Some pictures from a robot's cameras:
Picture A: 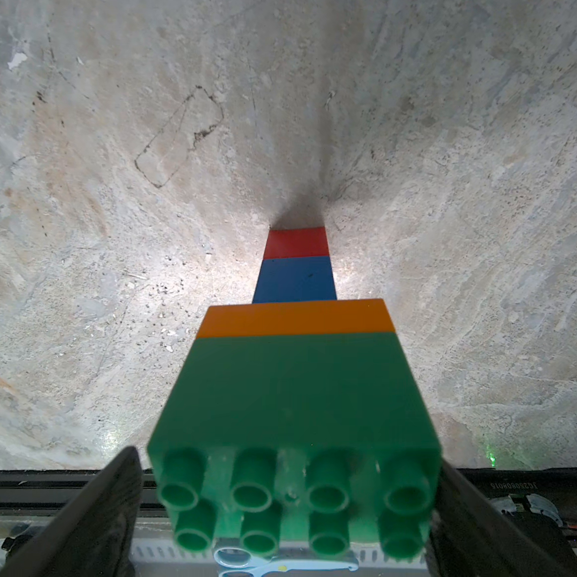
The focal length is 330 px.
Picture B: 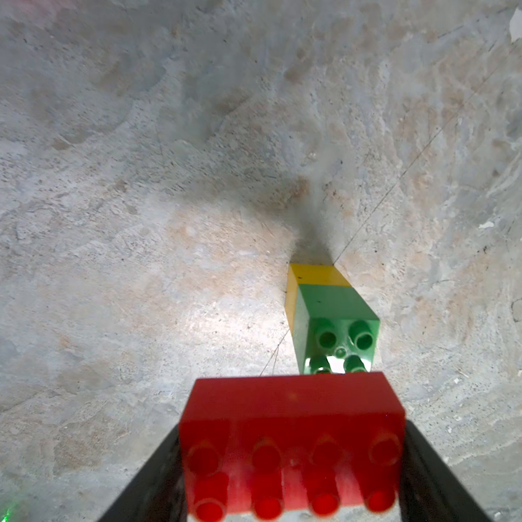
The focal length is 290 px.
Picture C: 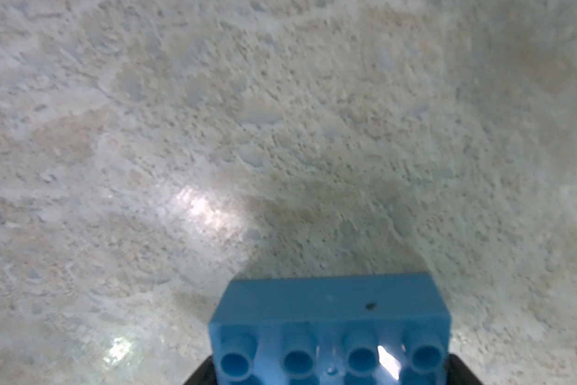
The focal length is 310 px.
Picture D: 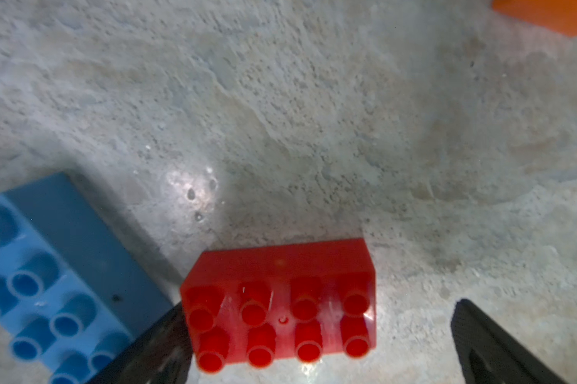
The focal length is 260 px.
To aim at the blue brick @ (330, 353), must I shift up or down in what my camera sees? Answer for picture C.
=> Up.
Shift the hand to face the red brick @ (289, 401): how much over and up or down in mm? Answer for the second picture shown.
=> Left: 1 millimeter and up: 15 millimeters.
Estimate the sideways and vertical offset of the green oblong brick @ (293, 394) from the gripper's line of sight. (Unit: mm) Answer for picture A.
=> Right: 5 millimeters and up: 28 millimeters.
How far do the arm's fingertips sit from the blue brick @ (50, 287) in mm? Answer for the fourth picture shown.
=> 88 millimeters.
